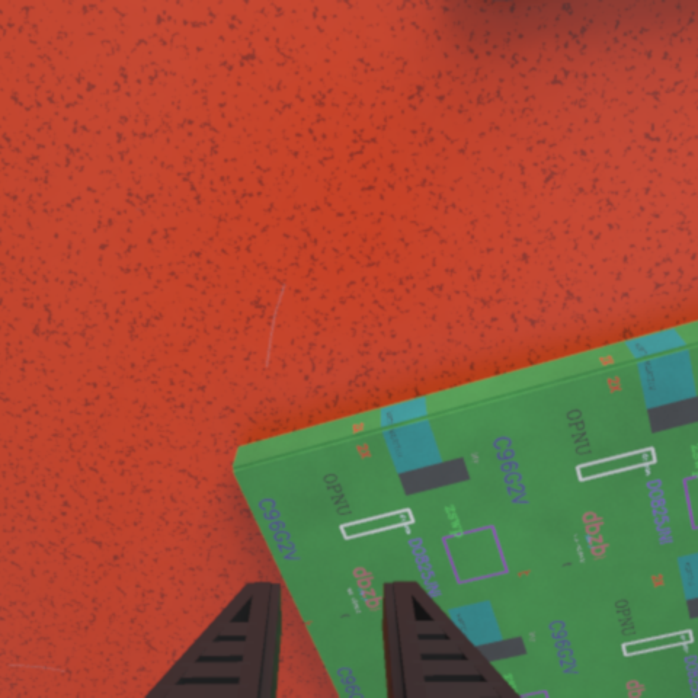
**Would you say the book is left or right of the gripper?**
right

**Per the end effector's camera, does it need to go up or down to point at the spot at pixel (362, 634)?**
down

**How far to go forward till I'm level with the book in centimeters?**
6.9

**How far past the fingertips, in the pointing direction, is the spot at pixel (362, 634) in centimeters?**
7.3

**How far left or right should I steer the arm to line up with the spot at pixel (362, 634) in centimeters? Count left as positive.**
-0.9

